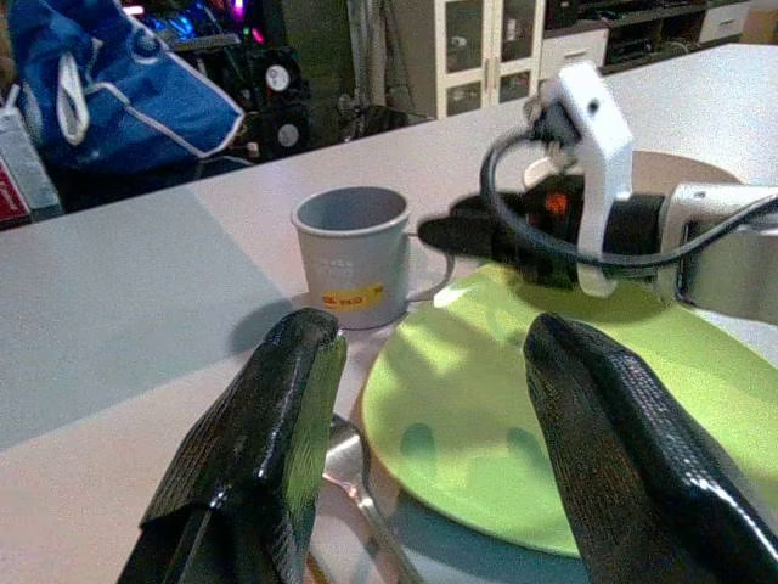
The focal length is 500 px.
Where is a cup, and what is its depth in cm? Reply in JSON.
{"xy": [355, 242], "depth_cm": 30.6}
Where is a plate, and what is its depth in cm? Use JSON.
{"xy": [452, 428], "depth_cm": 25.6}
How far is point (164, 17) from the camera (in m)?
1.028
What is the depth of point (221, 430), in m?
0.065
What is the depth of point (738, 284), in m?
0.210
